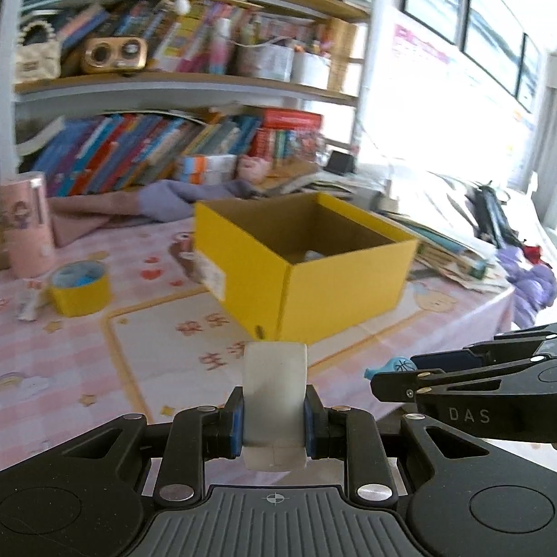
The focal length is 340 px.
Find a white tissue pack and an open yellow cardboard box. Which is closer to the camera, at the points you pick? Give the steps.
White tissue pack: pixel (274, 398), depth ≈ 12.4 cm
Open yellow cardboard box: pixel (321, 281), depth ≈ 35.5 cm
Comparison: 12.4 < 35.5
Closer to the camera: white tissue pack
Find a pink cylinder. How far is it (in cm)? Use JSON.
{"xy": [27, 224], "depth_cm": 40.6}
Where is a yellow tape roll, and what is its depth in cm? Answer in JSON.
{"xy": [81, 288], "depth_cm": 38.0}
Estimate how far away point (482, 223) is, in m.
1.68
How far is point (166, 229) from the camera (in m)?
0.66
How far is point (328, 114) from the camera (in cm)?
103.8
